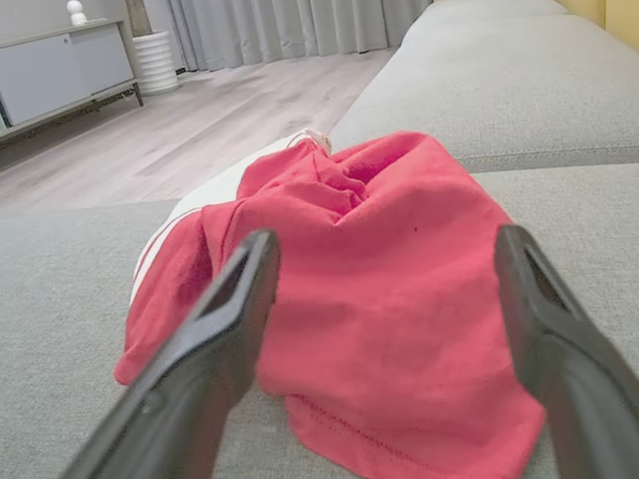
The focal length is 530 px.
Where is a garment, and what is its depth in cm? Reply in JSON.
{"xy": [368, 288], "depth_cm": 22.4}
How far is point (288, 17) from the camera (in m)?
3.853
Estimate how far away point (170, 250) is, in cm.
25.8
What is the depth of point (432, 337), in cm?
21.6
